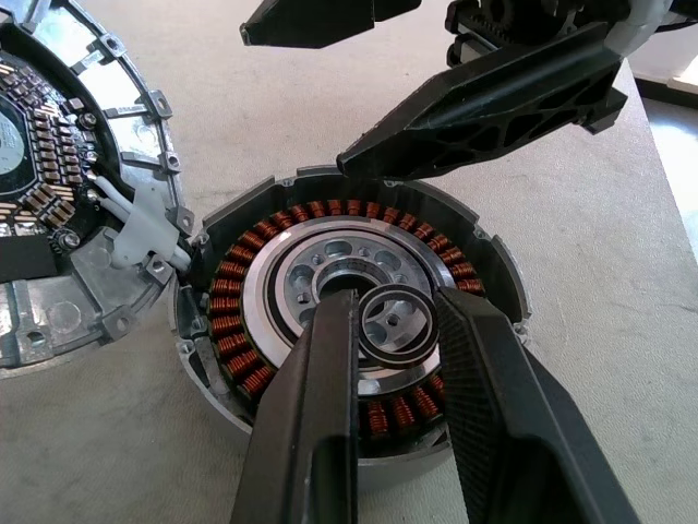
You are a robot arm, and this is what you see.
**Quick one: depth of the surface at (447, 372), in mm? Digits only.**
93

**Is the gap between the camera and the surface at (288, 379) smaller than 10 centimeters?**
Yes.

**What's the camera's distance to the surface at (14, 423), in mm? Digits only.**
116

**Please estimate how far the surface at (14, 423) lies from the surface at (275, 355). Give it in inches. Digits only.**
3.0

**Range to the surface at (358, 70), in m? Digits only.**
0.260

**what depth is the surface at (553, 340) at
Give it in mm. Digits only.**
157

